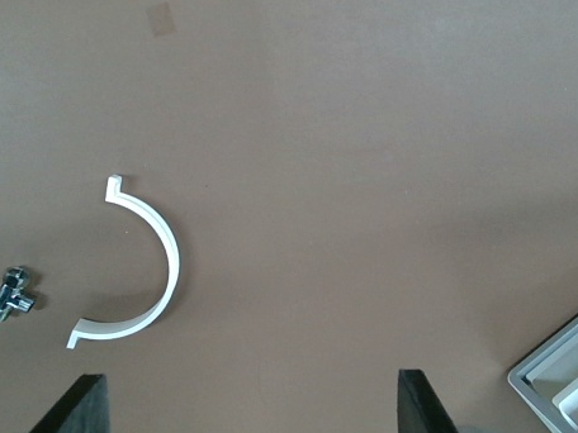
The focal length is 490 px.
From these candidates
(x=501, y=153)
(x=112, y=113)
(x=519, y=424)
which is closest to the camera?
(x=112, y=113)

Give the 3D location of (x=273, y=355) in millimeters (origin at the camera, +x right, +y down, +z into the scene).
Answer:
(-18, 160, 573)

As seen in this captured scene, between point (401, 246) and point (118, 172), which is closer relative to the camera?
point (118, 172)

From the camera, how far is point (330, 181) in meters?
0.535

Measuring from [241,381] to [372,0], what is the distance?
44.6 cm

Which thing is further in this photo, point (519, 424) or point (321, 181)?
point (519, 424)

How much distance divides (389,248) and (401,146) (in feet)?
0.379

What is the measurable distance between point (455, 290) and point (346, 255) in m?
0.137

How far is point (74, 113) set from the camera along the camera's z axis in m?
0.500

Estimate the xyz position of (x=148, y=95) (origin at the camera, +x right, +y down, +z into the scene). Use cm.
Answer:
(-14.5, -12.5, 50.2)

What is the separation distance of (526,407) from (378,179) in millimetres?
347

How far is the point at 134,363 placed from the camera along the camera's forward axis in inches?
22.12

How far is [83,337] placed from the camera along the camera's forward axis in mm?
529

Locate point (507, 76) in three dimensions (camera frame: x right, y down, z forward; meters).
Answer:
(0.237, -0.152, 0.526)

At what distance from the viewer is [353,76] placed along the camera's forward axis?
51.3cm

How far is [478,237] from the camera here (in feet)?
1.842

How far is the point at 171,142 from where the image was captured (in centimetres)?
51.3

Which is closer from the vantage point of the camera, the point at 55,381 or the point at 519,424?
the point at 55,381

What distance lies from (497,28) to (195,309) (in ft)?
1.471

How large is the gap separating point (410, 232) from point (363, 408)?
22.1 cm

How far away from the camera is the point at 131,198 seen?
510mm

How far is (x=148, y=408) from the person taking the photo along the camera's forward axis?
0.574 meters

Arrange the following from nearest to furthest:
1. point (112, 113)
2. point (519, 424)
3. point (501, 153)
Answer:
point (112, 113) → point (501, 153) → point (519, 424)
